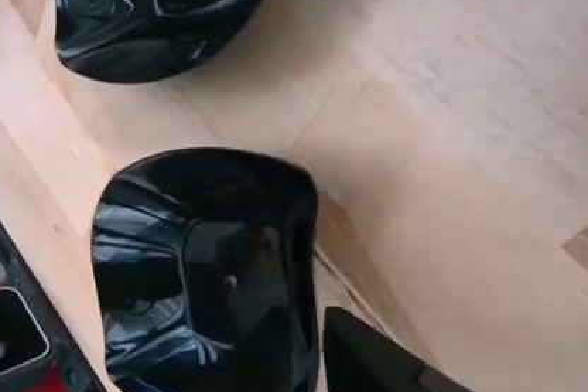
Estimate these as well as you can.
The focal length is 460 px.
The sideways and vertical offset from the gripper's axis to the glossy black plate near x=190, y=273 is 3.2 cm to the left and 0.5 cm up.
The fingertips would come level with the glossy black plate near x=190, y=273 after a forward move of 1.6 cm.
